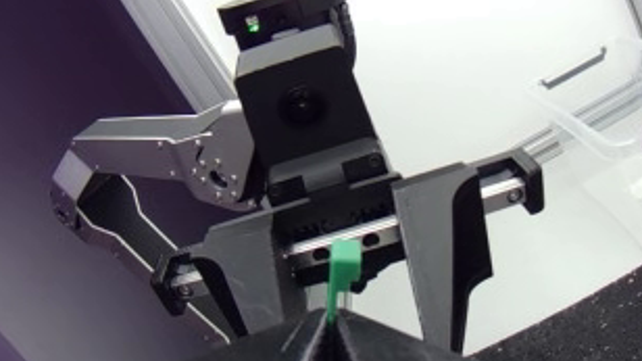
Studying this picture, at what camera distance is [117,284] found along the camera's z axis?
1728 mm

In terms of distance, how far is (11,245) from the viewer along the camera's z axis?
4.377 ft

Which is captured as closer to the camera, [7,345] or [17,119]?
[7,345]

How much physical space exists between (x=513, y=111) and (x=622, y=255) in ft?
1.17

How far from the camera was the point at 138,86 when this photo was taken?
2464 mm

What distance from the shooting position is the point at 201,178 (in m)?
0.33

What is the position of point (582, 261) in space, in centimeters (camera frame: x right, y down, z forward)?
(32.3, 9.9, 51.7)

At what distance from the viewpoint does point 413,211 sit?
5.95 inches

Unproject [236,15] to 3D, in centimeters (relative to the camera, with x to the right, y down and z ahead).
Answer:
(-4.2, -8.1, 22.0)

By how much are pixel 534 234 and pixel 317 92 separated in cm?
55.0

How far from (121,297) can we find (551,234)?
1618 millimetres

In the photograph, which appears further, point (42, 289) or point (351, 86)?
point (42, 289)

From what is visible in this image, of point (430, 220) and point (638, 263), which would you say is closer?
point (430, 220)

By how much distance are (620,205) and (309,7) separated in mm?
505

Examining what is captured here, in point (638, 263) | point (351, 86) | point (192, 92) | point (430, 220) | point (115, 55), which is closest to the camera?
point (430, 220)

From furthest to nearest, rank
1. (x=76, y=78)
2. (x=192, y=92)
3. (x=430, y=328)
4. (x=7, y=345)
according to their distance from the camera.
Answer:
1. (x=76, y=78)
2. (x=7, y=345)
3. (x=192, y=92)
4. (x=430, y=328)

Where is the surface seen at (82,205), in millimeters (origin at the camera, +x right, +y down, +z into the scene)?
(-225, 22, 406)

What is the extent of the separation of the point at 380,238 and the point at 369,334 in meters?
0.10

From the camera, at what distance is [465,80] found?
75.6 cm

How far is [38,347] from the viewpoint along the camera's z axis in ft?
4.12

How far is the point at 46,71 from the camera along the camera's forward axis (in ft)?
6.00

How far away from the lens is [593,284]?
47.5cm

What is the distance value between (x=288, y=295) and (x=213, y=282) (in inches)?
1.30
